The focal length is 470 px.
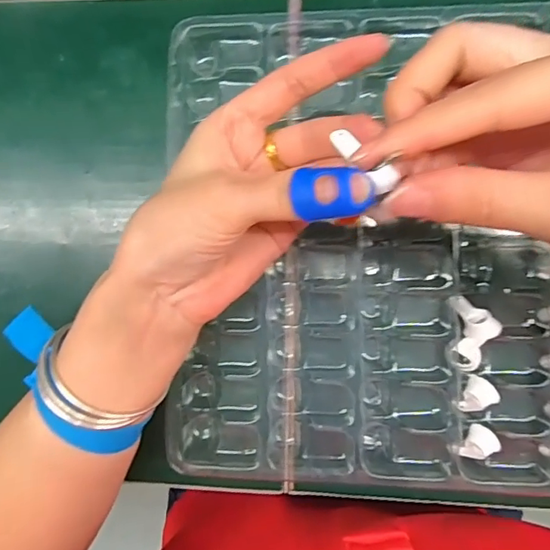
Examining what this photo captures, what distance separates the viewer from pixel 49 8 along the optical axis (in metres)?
0.27

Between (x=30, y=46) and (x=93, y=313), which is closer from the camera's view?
(x=93, y=313)

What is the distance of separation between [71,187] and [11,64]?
0.296ft

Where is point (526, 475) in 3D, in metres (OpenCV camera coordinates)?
(0.130, 0.104, 0.275)

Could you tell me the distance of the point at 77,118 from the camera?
27.9 centimetres

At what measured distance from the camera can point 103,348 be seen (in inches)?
7.90

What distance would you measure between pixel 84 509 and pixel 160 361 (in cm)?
10.7

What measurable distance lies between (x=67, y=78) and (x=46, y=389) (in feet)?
0.63

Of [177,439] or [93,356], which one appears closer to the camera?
[93,356]

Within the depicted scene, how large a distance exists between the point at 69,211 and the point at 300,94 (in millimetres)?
168

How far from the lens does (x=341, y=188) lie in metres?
0.16

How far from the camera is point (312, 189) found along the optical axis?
0.16m

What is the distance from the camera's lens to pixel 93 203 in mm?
280

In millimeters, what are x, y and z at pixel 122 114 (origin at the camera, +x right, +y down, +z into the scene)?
(-96, -101, 278)

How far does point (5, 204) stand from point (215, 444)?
0.19m

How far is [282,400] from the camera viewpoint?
11.25 inches

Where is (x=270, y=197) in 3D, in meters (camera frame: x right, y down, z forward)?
(-0.002, -0.028, 0.166)

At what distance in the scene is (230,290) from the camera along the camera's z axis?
20.9cm

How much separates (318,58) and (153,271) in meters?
0.11

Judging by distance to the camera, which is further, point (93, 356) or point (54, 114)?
point (54, 114)

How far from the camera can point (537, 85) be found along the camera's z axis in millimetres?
138
